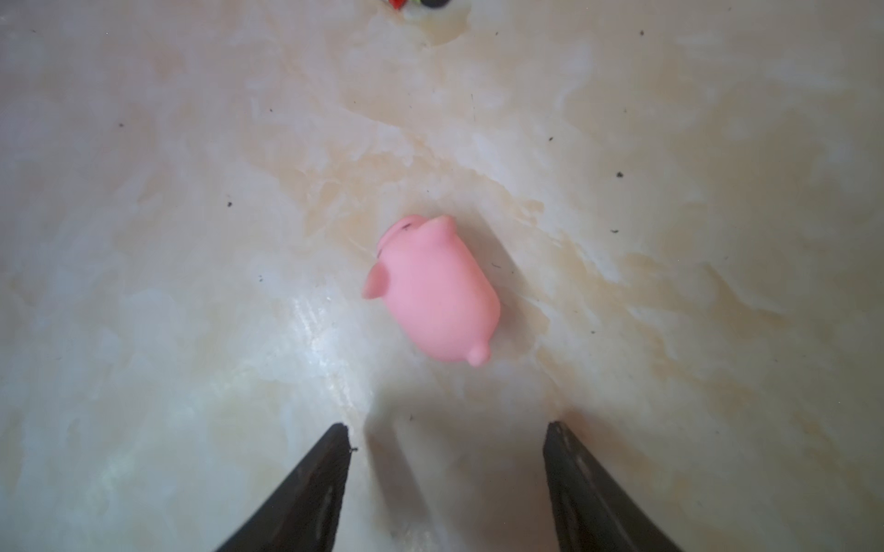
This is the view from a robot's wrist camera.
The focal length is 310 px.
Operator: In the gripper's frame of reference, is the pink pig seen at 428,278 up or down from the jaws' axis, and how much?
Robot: 4.5 cm up
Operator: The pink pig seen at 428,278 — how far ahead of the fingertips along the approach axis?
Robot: Approx. 1.5 cm
